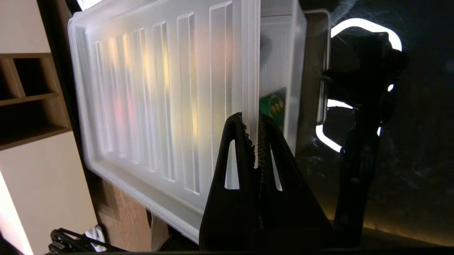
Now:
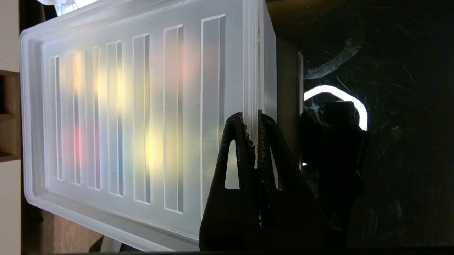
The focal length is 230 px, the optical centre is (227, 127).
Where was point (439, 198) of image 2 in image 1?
[429, 131]
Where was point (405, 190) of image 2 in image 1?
[399, 128]
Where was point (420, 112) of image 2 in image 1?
[414, 57]
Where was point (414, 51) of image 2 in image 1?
out of view
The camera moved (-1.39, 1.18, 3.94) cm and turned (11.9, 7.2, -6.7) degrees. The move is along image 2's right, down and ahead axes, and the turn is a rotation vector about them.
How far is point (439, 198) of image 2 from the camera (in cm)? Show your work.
In image 1: (429, 131)
Lens distortion: too large to triangulate
Depth by eye ~ 17.0 cm
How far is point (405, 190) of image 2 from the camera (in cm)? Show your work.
In image 1: (399, 128)
Lens distortion: small
With the camera's turn undone = (399, 128) rotated by (-11.9, -7.2, 6.7) degrees = (358, 192)
Disparity in x = 358 - 405 = -47 px
Pixels from centre = 358 - 227 = 131 px
Depth = (focal length * move right - pixels from centre * move ahead) / disparity = (230 * (-1.39) - 131 * 3.94) / (-47) = (-319.7 - 516.14) / (-47) = -835.84 / (-47) = 17.8 cm
